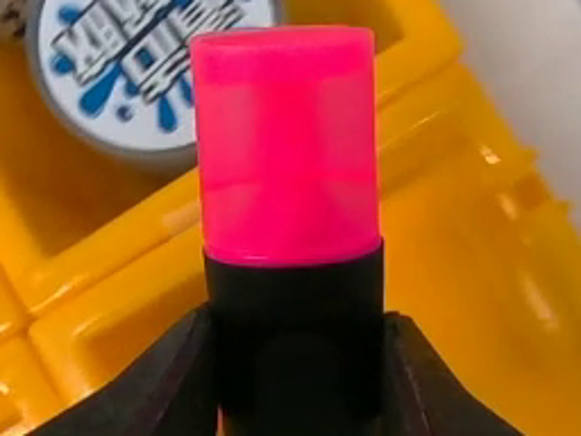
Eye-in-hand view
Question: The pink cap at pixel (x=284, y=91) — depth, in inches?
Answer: approx. 4.7 in

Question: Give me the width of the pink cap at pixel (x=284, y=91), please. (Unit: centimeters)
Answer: approx. 2.5 cm

